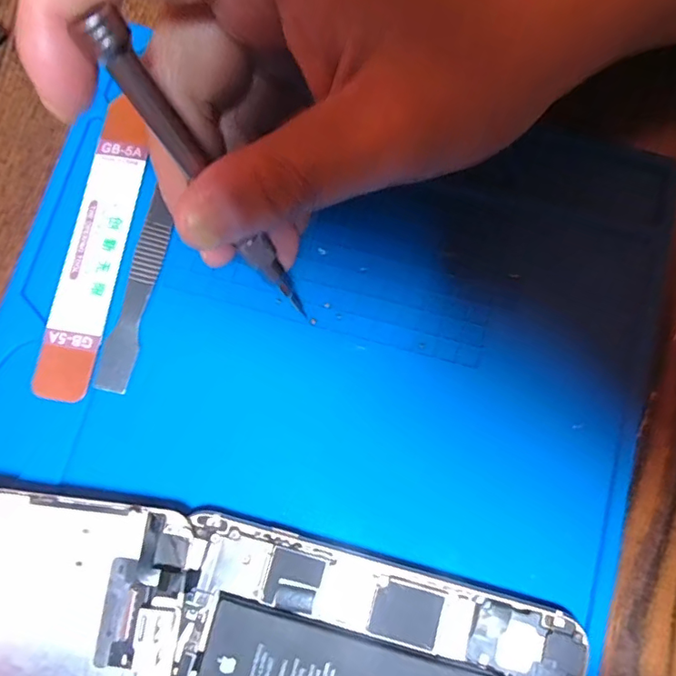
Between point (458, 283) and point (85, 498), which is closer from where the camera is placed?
point (85, 498)

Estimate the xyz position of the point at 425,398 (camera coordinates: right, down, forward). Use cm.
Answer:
(3.2, 2.2, 18.7)

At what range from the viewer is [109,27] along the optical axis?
0.116 meters

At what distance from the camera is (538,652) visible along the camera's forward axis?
0.164 meters

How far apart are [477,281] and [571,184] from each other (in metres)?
0.054

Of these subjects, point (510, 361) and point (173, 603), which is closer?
point (173, 603)

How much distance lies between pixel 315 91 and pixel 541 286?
0.108 meters

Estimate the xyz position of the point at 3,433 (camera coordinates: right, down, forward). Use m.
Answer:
(-0.114, 0.033, 0.183)

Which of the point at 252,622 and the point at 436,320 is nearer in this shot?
the point at 252,622

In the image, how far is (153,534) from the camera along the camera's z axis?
16.8cm

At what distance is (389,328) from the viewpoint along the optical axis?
0.190m

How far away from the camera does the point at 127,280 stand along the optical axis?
0.192 metres

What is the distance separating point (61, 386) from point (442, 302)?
5.39 inches

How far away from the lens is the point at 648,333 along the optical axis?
19.0 cm

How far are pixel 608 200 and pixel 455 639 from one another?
0.166 meters

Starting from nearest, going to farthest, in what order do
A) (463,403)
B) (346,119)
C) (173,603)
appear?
(346,119) → (173,603) → (463,403)

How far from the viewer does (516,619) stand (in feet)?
0.545

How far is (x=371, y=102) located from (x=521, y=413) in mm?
116

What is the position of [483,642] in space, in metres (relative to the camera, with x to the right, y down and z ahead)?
(0.047, 0.097, 0.165)

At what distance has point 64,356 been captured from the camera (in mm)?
186

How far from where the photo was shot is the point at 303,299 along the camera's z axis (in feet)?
0.634

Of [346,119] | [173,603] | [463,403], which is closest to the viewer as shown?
[346,119]

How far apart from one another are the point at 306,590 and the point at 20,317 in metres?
0.139
